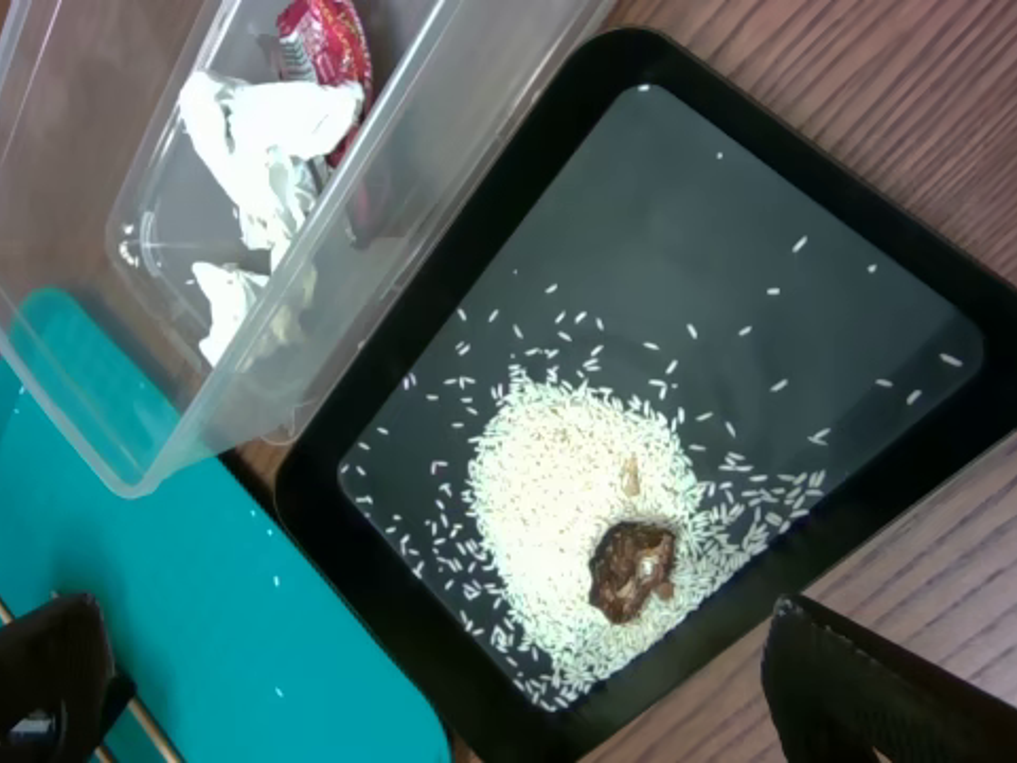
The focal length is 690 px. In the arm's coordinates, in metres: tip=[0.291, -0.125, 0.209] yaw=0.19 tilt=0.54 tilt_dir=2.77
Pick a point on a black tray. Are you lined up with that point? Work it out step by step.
Black tray: at (982, 321)
Going straight down, the gripper lands at: (672, 395)
Gap right in the picture ≈ 0.099 m
Gap up in the picture ≈ 0.035 m
Picture right, in the arm's axes = (cos(yaw), sin(yaw)) = (cos(0.19), sin(0.19)) = (0.982, 0.189)
Picture up, in the arm's axes = (-sin(yaw), cos(yaw)) = (-0.189, 0.982)
Move = gap right * picture right + gap up * picture up = 0.099 * (0.982, 0.189) + 0.035 * (-0.189, 0.982) = (0.091, 0.053) m
New position = tip + move = (0.291, -0.125) + (0.091, 0.053) = (0.382, -0.072) m
Length of the move = sqrt(0.091^2 + 0.053^2) = 0.105 m
Lined up (within 0.02 m)? 0.105 >= 0.02, so no
